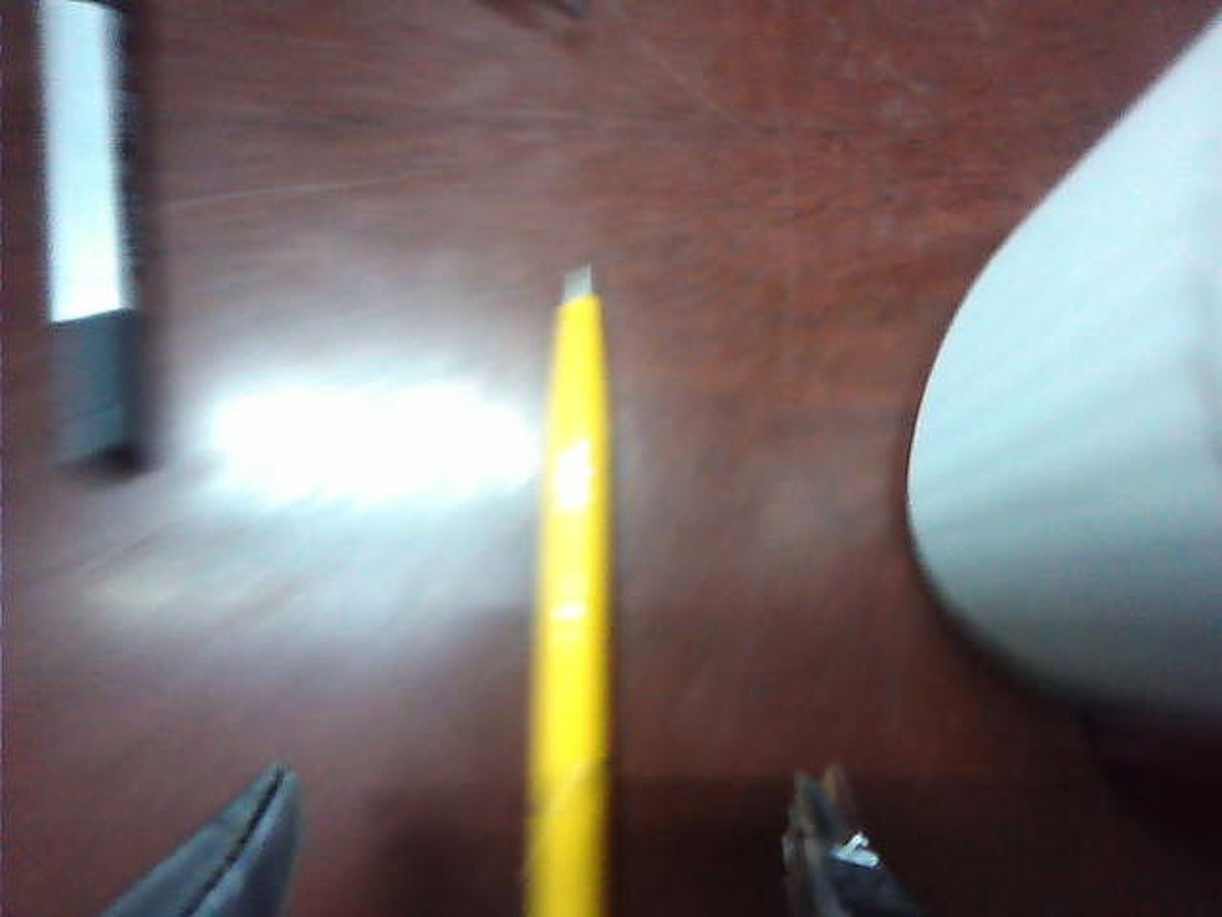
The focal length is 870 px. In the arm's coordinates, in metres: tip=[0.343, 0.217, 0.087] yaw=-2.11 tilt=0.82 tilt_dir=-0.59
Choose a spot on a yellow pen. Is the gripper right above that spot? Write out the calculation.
Yellow pen: at (569, 595)
Going straight down, the gripper lands at: (550, 771)
Error right in the picture ~ 0.003 m
Error up in the picture ~ 0.025 m
Picture right, in the arm's axes = (cos(yaw), sin(yaw)) = (cos(-2.11), sin(-2.11)) = (-0.513, -0.858)
Picture up, in the arm's axes = (-sin(yaw), cos(yaw)) = (0.858, -0.513)
Move = error right * picture right + error up * picture up = 0.003 * (-0.513, -0.858) + 0.025 * (0.858, -0.513) = (0.020, -0.015) m
Goal = tip + move = (0.343, 0.217) + (0.020, -0.015) = (0.363, 0.202) m
Distance to move = sqrt(0.020**2 + (-0.015)**2) = 0.025 m
Lined up (within 0.02 m)? 0.025 >= 0.02, so no
